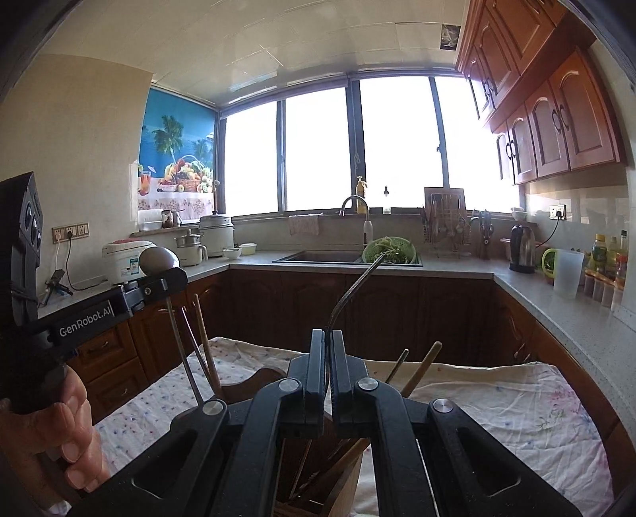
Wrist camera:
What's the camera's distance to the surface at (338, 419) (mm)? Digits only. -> 68
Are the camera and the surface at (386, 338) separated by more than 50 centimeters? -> yes
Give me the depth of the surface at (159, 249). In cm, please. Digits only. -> 16.3
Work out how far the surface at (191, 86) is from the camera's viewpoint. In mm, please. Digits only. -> 1390
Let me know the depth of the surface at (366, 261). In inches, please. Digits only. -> 52.1
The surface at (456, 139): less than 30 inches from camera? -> no
